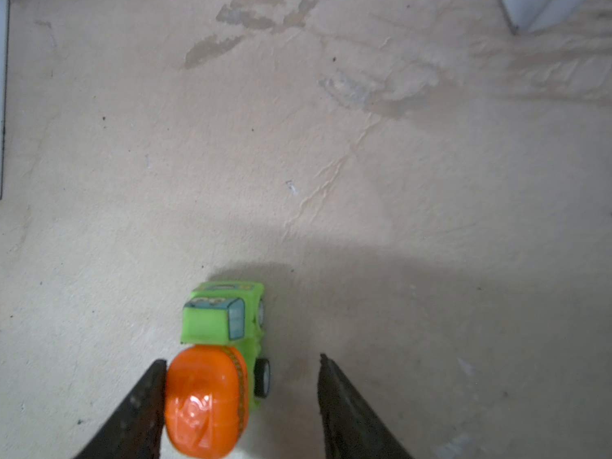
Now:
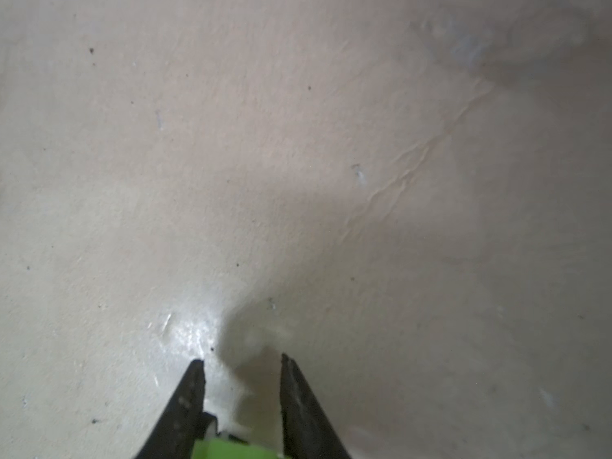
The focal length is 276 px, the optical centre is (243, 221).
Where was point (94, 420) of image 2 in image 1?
[79, 421]
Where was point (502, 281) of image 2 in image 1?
[410, 263]
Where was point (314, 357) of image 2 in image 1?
[266, 343]
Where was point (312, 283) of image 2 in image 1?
[261, 277]
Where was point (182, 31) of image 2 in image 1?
[166, 100]
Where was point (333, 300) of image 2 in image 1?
[278, 290]
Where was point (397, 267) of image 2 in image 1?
[326, 258]
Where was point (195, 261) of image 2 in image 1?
[170, 266]
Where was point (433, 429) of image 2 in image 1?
[372, 407]
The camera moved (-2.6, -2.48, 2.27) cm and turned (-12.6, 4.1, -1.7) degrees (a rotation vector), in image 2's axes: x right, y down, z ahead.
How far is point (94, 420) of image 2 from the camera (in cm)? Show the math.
In image 1: (79, 421)
Lens distortion: small, but non-square pixels can throw off triangulation
Depth ~ 12.2 cm
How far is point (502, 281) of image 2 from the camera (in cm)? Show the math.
In image 1: (410, 263)
Lens distortion: small
With the camera's turn undone = (410, 263) rotated by (12.6, -4.1, 1.7) degrees = (382, 206)
Shift in x = 382 - 502 = -120 px
Pixels from centre = 382 - 243 = 139 px
Depth = (focal length * move right - pixels from centre * move ahead) / shift = (276 * (-2.6) - 139 * 2.27) / (-120) = (-717.6 - 315.53) / (-120) = -1033.13 / (-120) = 8.6 cm
